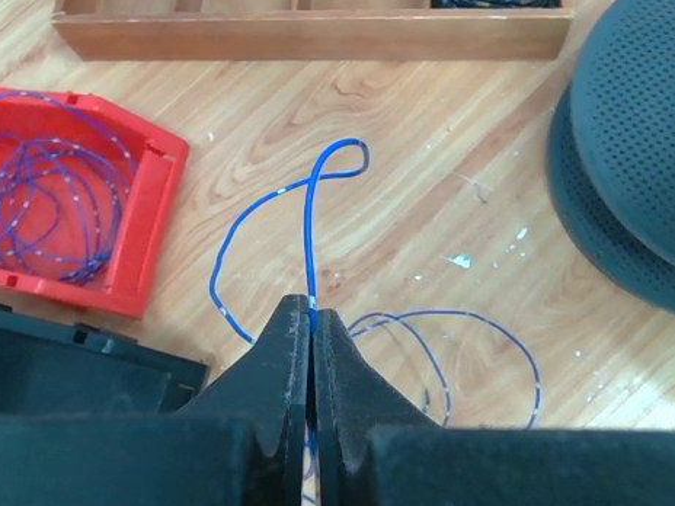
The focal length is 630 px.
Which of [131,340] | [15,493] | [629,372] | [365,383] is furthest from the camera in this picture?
[629,372]

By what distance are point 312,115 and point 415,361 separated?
18.1 cm

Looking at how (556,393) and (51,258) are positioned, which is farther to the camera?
(51,258)

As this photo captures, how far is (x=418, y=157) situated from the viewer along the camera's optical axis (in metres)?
0.418

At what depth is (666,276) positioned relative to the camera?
0.346 m

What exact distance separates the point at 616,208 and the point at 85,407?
0.332 metres

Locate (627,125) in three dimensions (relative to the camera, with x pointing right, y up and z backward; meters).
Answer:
(0.156, 0.069, -0.341)

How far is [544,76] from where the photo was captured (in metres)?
0.424

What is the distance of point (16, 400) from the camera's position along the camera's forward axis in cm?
39.8

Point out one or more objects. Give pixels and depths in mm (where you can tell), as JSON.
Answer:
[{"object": "thin blue cable", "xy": [312, 246]}, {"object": "wooden tray", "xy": [313, 32], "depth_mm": 414}, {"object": "wooden desk", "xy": [386, 101], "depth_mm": 432}]

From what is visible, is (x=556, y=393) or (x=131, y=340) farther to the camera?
(x=556, y=393)

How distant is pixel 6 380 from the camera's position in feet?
1.321

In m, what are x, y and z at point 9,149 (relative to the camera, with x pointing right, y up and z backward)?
(-0.239, 0.076, -0.445)

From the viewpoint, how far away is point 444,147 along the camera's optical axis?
0.418m

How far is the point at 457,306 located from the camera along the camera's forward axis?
0.389 meters

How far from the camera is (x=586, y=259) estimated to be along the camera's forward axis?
0.387 m

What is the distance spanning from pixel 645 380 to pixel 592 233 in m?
0.089

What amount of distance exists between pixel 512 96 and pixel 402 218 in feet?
0.371
